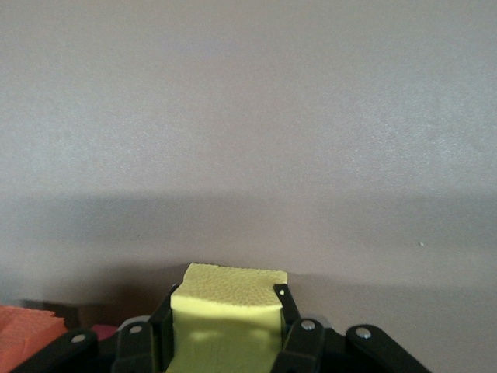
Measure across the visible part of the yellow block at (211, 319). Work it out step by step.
Real span ≈ 4.6 cm
Opposite edges: (173, 317), (280, 325)
Span in pixels = √((280 − 173)² + (325 − 317)²) = 107 px
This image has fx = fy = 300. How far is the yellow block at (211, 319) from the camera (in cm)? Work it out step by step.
Depth = focal length × real span / span in pixels = 300 × 4.6 / 107 = 12.9 cm
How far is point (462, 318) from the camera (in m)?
0.176
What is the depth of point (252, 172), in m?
0.185
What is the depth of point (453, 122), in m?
0.172
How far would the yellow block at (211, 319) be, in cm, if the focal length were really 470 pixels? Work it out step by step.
Depth = focal length × real span / span in pixels = 470 × 4.6 / 107 = 20.2 cm
